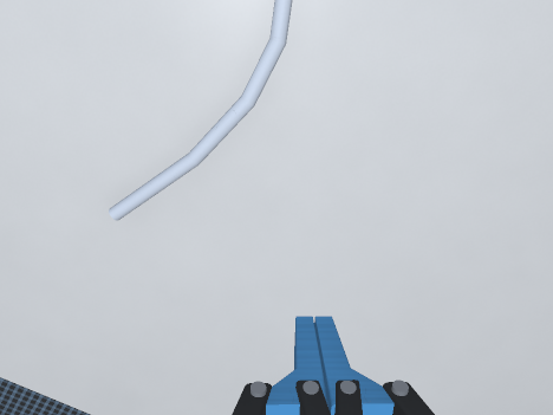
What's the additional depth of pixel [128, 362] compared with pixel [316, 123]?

by 5.1 cm

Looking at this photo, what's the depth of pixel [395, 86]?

Pixel [395, 86] sits about 17.4 cm away.

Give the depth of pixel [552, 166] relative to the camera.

Around 18.9 cm.

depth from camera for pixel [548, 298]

Approximately 21.8 cm.

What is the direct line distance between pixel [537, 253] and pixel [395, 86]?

10.4 cm

